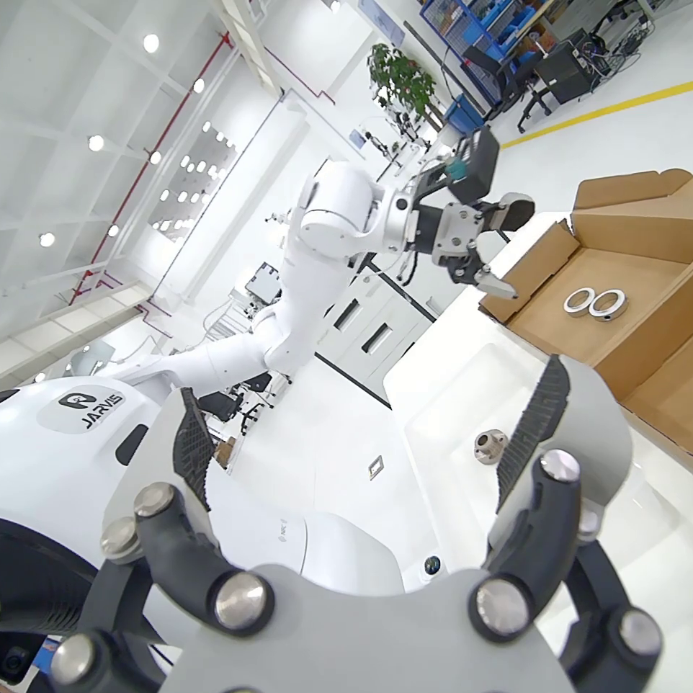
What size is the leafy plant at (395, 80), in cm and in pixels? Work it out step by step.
True span ≈ 75.1 cm
Edge pixels: (369, 71), (434, 94)
Span in pixels = sqrt((434 - 369)^2 + (94 - 71)^2) = 69 px
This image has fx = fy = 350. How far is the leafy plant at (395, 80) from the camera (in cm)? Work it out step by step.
Distance = focal length * true span / span in pixels = 350 * 75.1 / 69 = 380.9 cm
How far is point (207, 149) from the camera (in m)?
5.311
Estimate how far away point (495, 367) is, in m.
0.573
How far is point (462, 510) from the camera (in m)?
0.499
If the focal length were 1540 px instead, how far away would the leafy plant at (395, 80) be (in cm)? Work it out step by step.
Distance = focal length * true span / span in pixels = 1540 * 75.1 / 69 = 1676.1 cm
